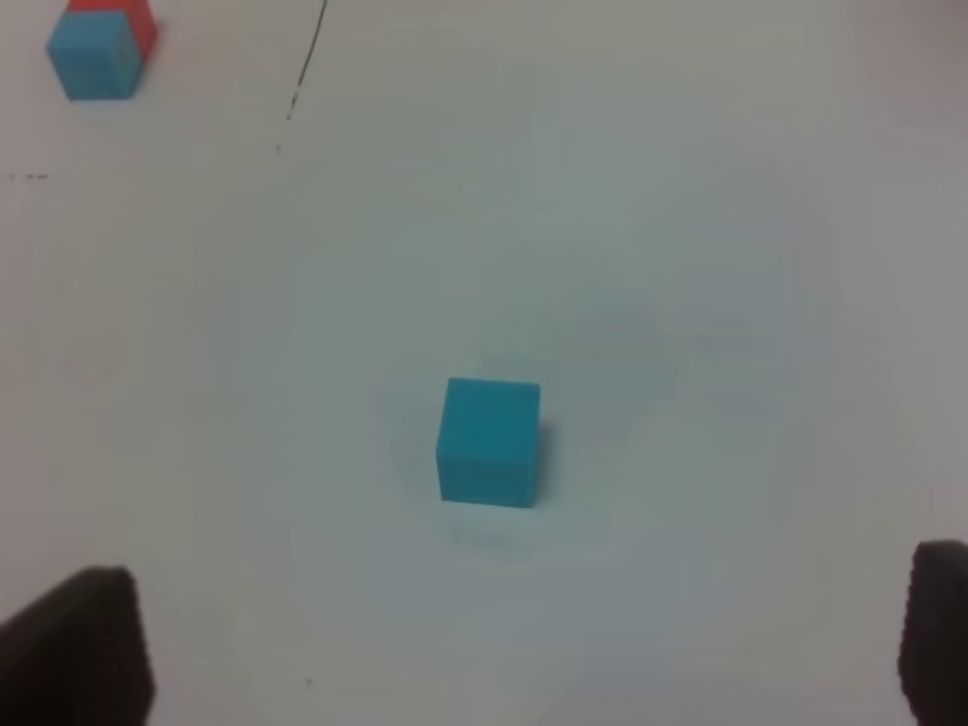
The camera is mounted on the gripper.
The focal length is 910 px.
<question>Can you estimate how wide the cyan cube at (489, 422) actually is (m)?</question>
<answer>approximately 0.044m</answer>
<question>So how far away from us is the cyan cube at (489, 422) in this picture (m)?</question>
<answer>approximately 0.401m</answer>
